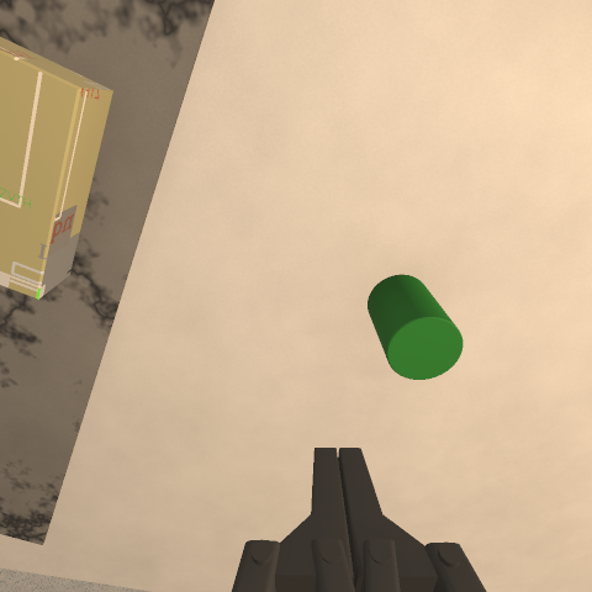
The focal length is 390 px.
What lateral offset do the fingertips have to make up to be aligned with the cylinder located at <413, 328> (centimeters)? right 3.3 centimeters
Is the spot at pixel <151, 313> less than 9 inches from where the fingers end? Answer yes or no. yes
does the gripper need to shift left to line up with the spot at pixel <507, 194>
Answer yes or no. no
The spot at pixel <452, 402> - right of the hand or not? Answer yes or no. yes
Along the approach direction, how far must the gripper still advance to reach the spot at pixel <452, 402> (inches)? 3.3 inches
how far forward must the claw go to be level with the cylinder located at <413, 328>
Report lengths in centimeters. 4.5 centimeters
